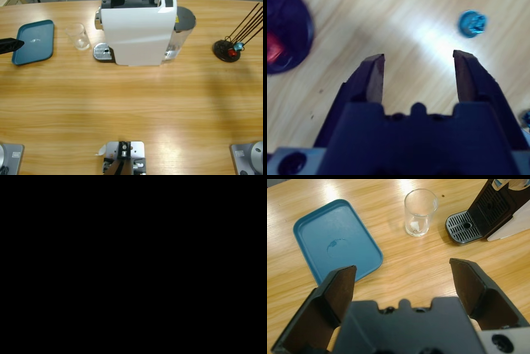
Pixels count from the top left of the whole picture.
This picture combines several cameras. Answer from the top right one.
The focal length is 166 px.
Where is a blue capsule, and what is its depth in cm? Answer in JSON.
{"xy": [473, 24], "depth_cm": 19.8}
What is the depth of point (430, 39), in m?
0.219
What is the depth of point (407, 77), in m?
0.224
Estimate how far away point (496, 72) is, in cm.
23.8
